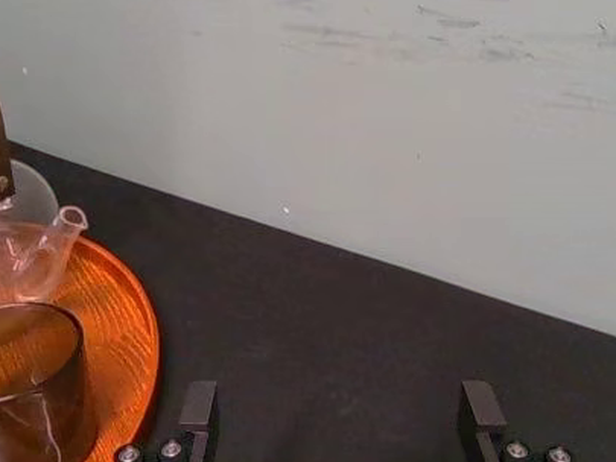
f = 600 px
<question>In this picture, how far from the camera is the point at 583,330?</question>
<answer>0.397 meters.</answer>
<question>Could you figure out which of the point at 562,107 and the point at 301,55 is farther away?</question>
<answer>The point at 301,55.</answer>
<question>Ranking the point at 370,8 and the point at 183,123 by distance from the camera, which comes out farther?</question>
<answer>The point at 183,123.</answer>
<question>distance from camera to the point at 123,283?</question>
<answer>0.394 meters.</answer>
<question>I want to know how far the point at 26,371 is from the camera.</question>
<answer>0.299 meters.</answer>
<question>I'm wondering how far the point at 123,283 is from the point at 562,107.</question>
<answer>0.297 meters.</answer>
